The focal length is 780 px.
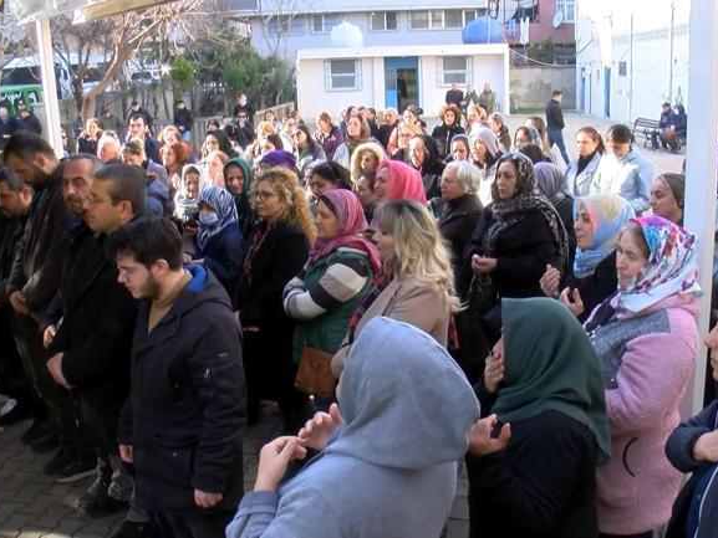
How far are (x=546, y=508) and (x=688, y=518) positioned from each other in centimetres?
40

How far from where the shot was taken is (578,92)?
42594mm

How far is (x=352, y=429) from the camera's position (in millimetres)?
1661

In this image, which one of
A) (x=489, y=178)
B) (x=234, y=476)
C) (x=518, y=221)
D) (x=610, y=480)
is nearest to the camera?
(x=610, y=480)

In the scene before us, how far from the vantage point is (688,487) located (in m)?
2.16

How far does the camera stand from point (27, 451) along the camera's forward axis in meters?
5.19

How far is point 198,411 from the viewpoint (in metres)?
3.04

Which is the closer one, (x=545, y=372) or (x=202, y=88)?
(x=545, y=372)

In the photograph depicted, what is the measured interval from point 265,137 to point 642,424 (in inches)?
301

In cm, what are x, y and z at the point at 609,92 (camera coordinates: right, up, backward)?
(1148, 812, -3512)

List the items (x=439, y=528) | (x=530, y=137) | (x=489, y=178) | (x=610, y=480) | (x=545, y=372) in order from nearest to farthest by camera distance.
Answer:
(x=439, y=528)
(x=545, y=372)
(x=610, y=480)
(x=489, y=178)
(x=530, y=137)

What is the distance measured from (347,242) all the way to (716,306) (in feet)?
6.11

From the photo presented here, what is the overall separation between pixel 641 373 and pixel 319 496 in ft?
4.75

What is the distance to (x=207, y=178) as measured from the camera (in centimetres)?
715

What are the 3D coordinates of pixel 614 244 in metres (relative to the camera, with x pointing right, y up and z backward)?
(1.22, 0.12, -3.66)

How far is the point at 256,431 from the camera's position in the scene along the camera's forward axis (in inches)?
211

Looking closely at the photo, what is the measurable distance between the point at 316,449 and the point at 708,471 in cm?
107

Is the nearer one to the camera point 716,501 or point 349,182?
point 716,501

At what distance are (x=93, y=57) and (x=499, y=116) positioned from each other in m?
21.4

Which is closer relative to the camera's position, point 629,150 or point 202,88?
point 629,150

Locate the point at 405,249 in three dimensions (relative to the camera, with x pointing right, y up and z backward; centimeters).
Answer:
(20, 9, -332)

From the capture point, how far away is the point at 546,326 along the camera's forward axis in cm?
217

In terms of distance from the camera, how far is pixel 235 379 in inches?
119
